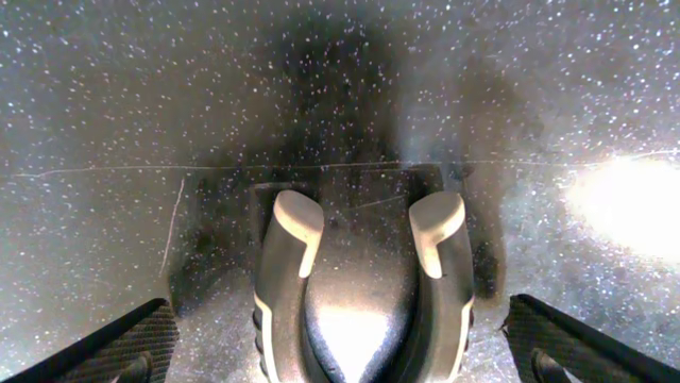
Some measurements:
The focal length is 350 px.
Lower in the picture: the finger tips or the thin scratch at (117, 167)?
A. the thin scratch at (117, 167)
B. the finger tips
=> B
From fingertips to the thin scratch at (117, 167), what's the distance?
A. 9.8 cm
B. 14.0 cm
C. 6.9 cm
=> C
